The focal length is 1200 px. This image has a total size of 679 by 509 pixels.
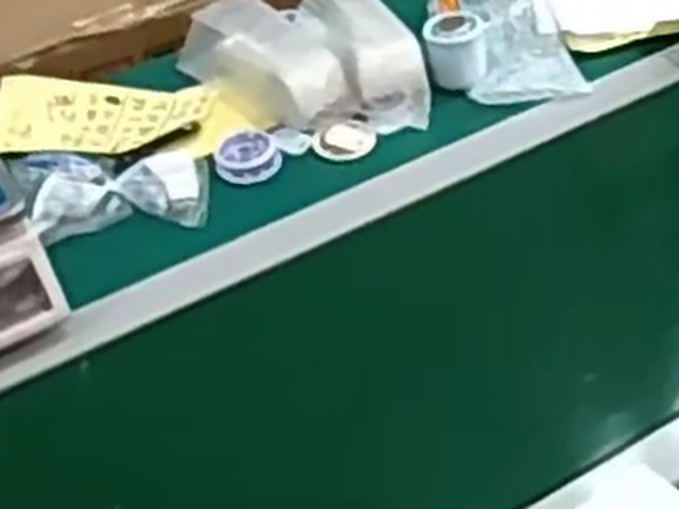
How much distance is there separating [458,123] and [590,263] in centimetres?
34.0

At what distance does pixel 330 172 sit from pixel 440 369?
1.487 feet

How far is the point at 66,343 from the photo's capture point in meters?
0.968

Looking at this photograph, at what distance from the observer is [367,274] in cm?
144.0

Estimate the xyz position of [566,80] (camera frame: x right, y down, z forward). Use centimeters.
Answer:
(21.9, -16.8, 114.2)

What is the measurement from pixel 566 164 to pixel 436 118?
275 mm

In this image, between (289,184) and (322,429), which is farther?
(322,429)

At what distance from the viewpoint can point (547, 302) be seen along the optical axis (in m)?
1.429

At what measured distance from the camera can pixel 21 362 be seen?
3.157 feet

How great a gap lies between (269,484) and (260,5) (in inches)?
23.21

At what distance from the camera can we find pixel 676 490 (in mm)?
811

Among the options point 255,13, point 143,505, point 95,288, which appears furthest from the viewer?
point 143,505

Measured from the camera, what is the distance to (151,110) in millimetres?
1177

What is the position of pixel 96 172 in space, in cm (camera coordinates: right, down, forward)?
(-21.7, -7.5, 109.8)

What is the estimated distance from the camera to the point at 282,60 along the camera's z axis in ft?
3.725

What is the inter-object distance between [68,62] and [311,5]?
270 millimetres

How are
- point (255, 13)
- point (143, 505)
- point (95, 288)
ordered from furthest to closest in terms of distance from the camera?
point (143, 505) > point (255, 13) > point (95, 288)

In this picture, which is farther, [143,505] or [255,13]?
[143,505]

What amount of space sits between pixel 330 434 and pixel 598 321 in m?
0.351

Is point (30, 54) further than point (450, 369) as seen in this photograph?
No

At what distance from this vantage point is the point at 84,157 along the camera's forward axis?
1131 mm

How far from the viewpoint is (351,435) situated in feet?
4.919

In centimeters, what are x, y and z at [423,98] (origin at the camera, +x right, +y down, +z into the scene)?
(7.9, -14.7, 111.9)
